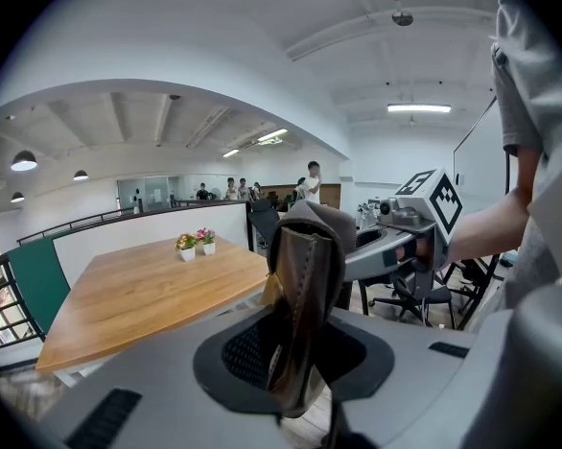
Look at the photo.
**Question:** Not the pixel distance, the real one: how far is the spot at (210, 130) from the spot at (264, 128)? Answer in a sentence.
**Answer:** The spot at (210, 130) and the spot at (264, 128) sit about 76.6 inches from each other.

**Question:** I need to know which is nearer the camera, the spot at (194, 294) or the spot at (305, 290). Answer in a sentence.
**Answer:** Of the spot at (194, 294) and the spot at (305, 290), nearest the camera position is the spot at (305, 290).

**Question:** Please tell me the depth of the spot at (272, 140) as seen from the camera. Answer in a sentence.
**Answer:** Along the camera's viewing axis, the spot at (272, 140) is 175.1 inches out.

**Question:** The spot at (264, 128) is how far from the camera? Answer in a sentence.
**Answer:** The z-distance from the camera to the spot at (264, 128) is 171.3 inches.

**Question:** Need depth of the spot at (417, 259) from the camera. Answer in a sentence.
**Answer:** The distance between the lens and the spot at (417, 259) is 5.3 inches.

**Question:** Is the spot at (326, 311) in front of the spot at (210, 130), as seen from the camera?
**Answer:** Yes.

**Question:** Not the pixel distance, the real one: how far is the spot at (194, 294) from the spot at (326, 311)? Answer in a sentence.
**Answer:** The vector from the spot at (194, 294) to the spot at (326, 311) has a length of 21.5 inches.

